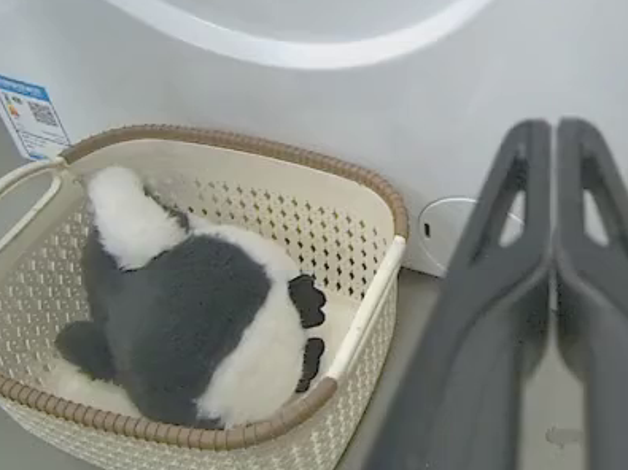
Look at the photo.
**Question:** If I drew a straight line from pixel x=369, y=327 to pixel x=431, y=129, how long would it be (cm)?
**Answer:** about 14.7 cm

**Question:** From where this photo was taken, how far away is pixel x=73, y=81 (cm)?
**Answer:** about 74.8 cm

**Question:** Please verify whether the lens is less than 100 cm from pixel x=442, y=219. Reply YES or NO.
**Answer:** YES

